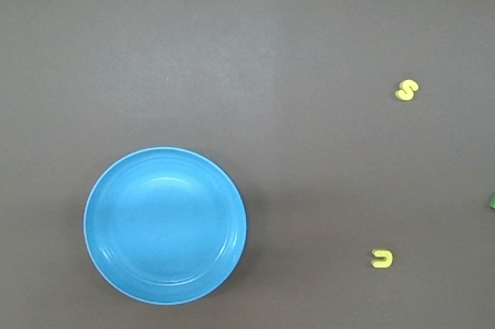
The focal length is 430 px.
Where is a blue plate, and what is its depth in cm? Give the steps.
Pixel: (165, 220)
Edges: (83, 225), (245, 225)
Span in pixels = 245 − 83 = 162 px
Physical span ≈ 19.7 cm
Distance from the camera = focal length × physical span ÷ span in pixels = 430 × 19.7 ÷ 162 = 52.3 cm
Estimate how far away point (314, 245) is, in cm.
54.9
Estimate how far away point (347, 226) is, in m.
0.545
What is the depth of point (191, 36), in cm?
50.8
